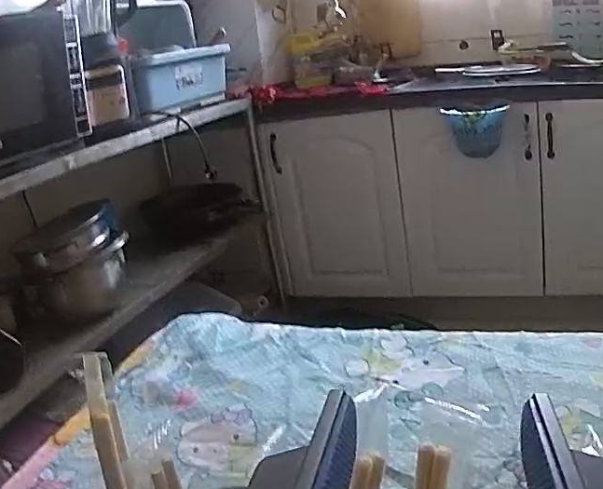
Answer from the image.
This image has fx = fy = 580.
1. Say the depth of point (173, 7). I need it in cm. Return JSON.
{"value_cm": 164.2}
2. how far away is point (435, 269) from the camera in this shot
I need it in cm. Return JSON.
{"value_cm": 169.5}
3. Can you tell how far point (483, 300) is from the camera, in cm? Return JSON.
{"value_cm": 169.2}
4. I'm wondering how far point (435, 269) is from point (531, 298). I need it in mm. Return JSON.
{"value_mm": 306}
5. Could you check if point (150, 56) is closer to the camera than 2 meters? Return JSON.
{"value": true}
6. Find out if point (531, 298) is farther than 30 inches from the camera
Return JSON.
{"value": true}
